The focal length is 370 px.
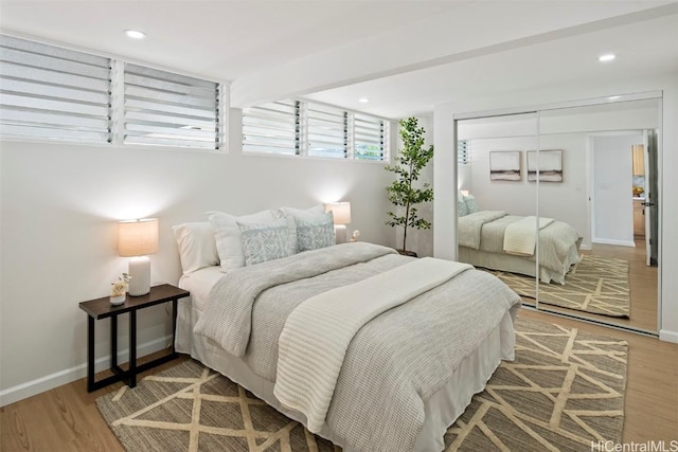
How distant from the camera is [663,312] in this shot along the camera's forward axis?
3211 millimetres

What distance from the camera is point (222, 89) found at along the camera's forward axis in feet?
11.6

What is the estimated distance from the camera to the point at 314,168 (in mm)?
4418

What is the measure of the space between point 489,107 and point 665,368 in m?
2.82

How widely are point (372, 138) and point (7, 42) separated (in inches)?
157

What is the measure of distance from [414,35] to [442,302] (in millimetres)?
1655

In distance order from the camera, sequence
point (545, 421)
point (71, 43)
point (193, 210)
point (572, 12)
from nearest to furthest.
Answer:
point (572, 12), point (545, 421), point (71, 43), point (193, 210)

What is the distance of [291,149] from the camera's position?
4246 millimetres

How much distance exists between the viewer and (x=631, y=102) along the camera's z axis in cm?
329

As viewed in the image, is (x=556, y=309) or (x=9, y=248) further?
(x=556, y=309)

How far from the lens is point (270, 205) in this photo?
3.94m

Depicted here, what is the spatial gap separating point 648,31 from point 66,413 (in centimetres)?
440

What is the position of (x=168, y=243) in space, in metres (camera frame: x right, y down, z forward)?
(-1.45, 0.15, 3.15)

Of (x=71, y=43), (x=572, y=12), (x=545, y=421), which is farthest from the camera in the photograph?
(x=71, y=43)

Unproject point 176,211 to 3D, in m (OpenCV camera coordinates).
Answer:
(-1.40, -0.13, 3.19)

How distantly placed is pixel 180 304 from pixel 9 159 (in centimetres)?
149

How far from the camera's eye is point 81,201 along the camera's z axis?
265 centimetres

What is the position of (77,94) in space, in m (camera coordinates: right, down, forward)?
(-1.90, -0.96, 2.70)

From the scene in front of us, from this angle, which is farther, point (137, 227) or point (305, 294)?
point (137, 227)

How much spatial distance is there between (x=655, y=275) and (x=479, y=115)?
7.43 ft

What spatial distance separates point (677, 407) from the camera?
223 cm

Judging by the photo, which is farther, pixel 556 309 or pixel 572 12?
pixel 556 309

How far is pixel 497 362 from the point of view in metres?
2.70
